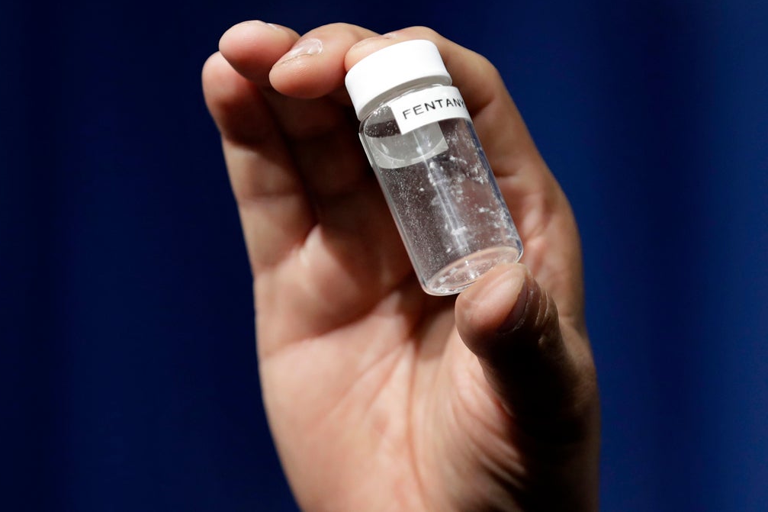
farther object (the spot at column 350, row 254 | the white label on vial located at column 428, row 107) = spot at column 350, row 254
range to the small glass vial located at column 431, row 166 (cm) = 21
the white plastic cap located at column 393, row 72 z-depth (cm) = 21
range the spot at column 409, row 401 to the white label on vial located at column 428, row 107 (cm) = 10
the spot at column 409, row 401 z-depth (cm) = 27
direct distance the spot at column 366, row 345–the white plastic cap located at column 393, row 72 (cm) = 10
